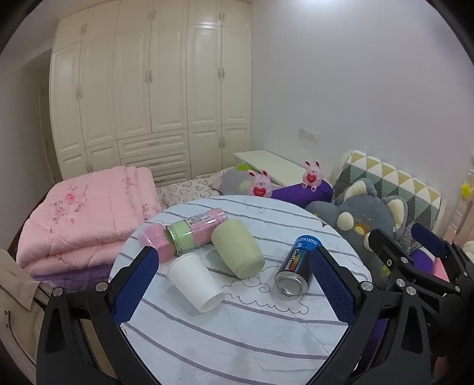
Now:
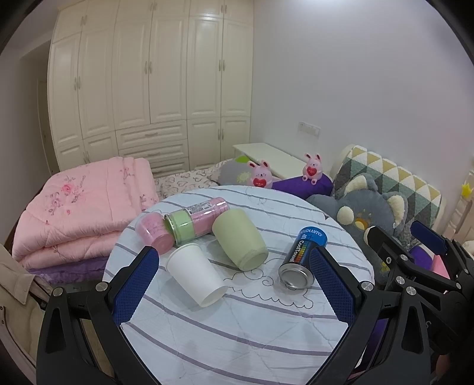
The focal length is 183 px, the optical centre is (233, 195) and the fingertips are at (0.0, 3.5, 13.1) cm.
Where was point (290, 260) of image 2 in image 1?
[285, 268]
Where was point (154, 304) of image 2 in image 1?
[156, 310]
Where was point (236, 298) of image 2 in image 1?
[234, 304]
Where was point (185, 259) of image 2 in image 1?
[186, 268]
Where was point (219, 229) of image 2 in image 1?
[218, 238]
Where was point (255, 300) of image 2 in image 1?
[252, 306]
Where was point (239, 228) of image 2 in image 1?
[236, 238]
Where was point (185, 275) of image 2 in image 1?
[186, 283]
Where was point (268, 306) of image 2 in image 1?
[264, 312]
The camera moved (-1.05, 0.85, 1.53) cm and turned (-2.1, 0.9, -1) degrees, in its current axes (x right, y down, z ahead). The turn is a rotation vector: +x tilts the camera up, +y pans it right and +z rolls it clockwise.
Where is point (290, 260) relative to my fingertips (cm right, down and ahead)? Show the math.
Same point in image 1: (285, 268)
Lens distortion: small
Corrected for the turn = (285, 268) rotated by (2.1, -0.9, 1) degrees = (280, 261)
Parallax in x = 280 - 290 = -10 px
Pixels from centre = 280 - 233 = 47 px
Depth = (focal length * move right - pixels from centre * move ahead) / parallax = (183 * (-1.05) - 47 * 1.53) / (-10) = (-192.15 - 71.91) / (-10) = -264.06 / (-10) = 26.4 cm
Right of the camera: about 9.0 cm
Down from the camera: about 10.3 cm
From the fingertips = (right, down, depth) - fingertips = (9.0, 10.3, 26.4) - (0.0, 3.5, 13.1) = (9.0, 6.8, 13.3) cm
Would the fingertips close on that exact spot? no
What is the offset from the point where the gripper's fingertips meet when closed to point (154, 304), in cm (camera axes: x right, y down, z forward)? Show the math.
Same point in image 1: (156, 310)
Lens distortion: too large to triangulate
Estimated depth: about 23.4 cm
Right of the camera: about -12.6 cm
Down from the camera: about 17.6 cm
From the fingertips = (right, down, depth) - fingertips = (-12.6, 17.6, 23.4) - (0.0, 3.5, 13.1) = (-12.6, 14.1, 10.3) cm
Would the fingertips close on that exact spot? no
